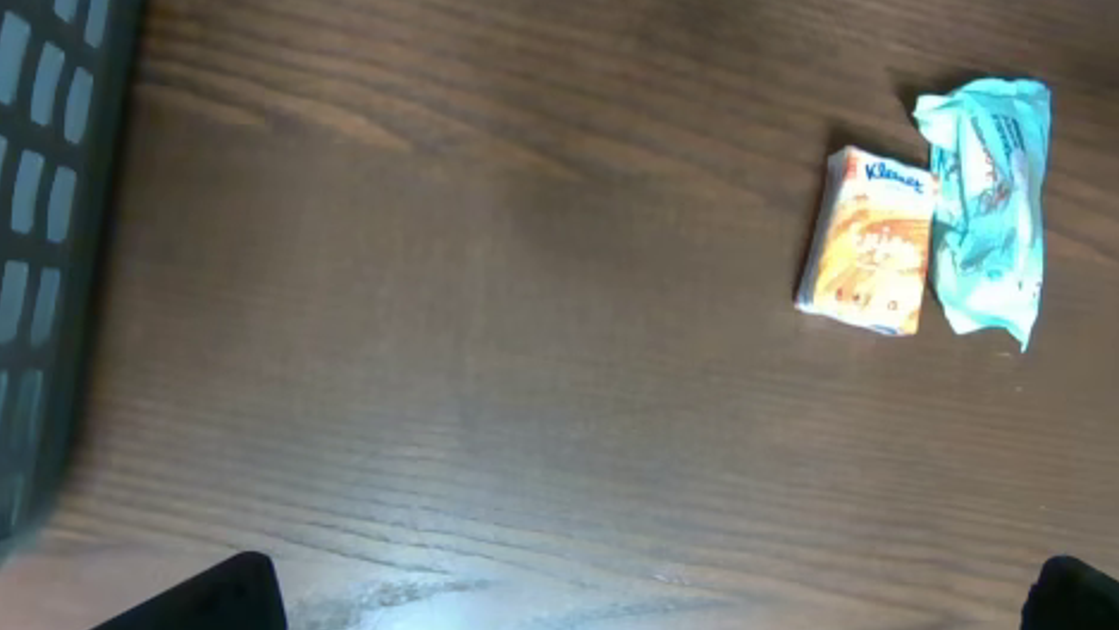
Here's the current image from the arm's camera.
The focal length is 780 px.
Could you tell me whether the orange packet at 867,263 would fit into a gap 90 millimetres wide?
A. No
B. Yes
B
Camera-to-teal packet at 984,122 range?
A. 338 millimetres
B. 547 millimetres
A
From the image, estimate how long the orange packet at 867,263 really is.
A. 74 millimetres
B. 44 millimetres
A
